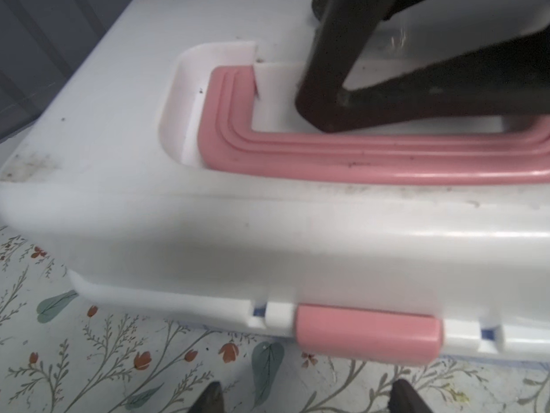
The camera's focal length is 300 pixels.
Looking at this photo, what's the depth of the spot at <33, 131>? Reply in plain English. Along the camera's viewing axis, the spot at <33, 131> is 115mm out.
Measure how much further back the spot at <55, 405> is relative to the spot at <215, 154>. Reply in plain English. How much farther the spot at <55, 405> is than the spot at <215, 154> from the camera: 89mm.
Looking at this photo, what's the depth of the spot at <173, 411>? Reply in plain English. The spot at <173, 411> lies at roughly 172mm from the camera.
